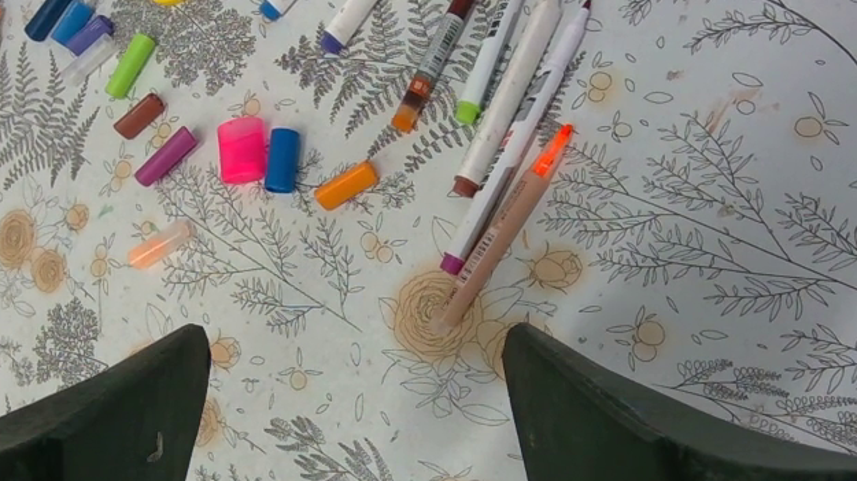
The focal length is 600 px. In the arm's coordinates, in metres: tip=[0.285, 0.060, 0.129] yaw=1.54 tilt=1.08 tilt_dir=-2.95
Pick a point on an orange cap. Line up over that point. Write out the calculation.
Orange cap: pixel (358, 178)
Going straight down, the gripper lands at: (468, 346)
Error right in the picture ≈ -0.048 m
Error up in the picture ≈ 0.081 m
Picture right, in the arm's axes = (cos(yaw), sin(yaw)) = (cos(1.54), sin(1.54)) = (0.031, 1.000)
Picture up, in the arm's axes = (-sin(yaw), cos(yaw)) = (-1.000, 0.031)
Move = error right × picture right + error up × picture up = -0.048 × (0.031, 1.000) + 0.081 × (-1.000, 0.031) = (-0.082, -0.045) m
Target = tip + move = (0.285, 0.060) + (-0.082, -0.045) = (0.203, 0.015) m
Distance to move = √((-0.082)² + (-0.045)²) = 0.094 m
Lined up already (within 0.02 m)? 0.094 ≥ 0.02, so no
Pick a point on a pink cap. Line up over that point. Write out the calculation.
Pink cap: pixel (242, 133)
Going straight down, the gripper lands at: (468, 346)
Error right in the picture ≈ -0.110 m
Error up in the picture ≈ 0.111 m
Picture right, in the arm's axes = (cos(yaw), sin(yaw)) = (cos(1.54), sin(1.54)) = (0.031, 1.000)
Picture up, in the arm's axes = (-sin(yaw), cos(yaw)) = (-1.000, 0.031)
Move = error right × picture right + error up × picture up = -0.110 × (0.031, 1.000) + 0.111 × (-1.000, 0.031) = (-0.114, -0.107) m
Target = tip + move = (0.285, 0.060) + (-0.114, -0.107) = (0.171, -0.047) m
Distance to move = √((-0.114)² + (-0.107)²) = 0.156 m
Lined up already (within 0.02 m)? 0.156 ≥ 0.02, so no
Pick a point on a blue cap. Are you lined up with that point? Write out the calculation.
Blue cap: pixel (285, 137)
Going straight down, the gripper lands at: (468, 346)
Error right in the picture ≈ -0.085 m
Error up in the picture ≈ 0.105 m
Picture right, in the arm's axes = (cos(yaw), sin(yaw)) = (cos(1.54), sin(1.54)) = (0.031, 1.000)
Picture up, in the arm's axes = (-sin(yaw), cos(yaw)) = (-1.000, 0.031)
Move = error right × picture right + error up × picture up = -0.085 × (0.031, 1.000) + 0.105 × (-1.000, 0.031) = (-0.108, -0.082) m
Target = tip + move = (0.285, 0.060) + (-0.108, -0.082) = (0.177, -0.022) m
Distance to move = √((-0.108)² + (-0.082)²) = 0.136 m
Lined up (within 0.02 m)? 0.136 ≥ 0.02, so no
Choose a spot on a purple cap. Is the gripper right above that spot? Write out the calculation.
Purple cap: pixel (180, 144)
Going straight down, the gripper lands at: (468, 346)
Error right in the picture ≈ -0.155 m
Error up in the picture ≈ 0.113 m
Picture right, in the arm's axes = (cos(yaw), sin(yaw)) = (cos(1.54), sin(1.54)) = (0.031, 1.000)
Picture up, in the arm's axes = (-sin(yaw), cos(yaw)) = (-1.000, 0.031)
Move = error right × picture right + error up × picture up = -0.155 × (0.031, 1.000) + 0.113 × (-1.000, 0.031) = (-0.118, -0.151) m
Target = tip + move = (0.285, 0.060) + (-0.118, -0.151) = (0.167, -0.091) m
Distance to move = √((-0.118)² + (-0.151)²) = 0.192 m
Lined up (within 0.02 m)? 0.192 ≥ 0.02, so no
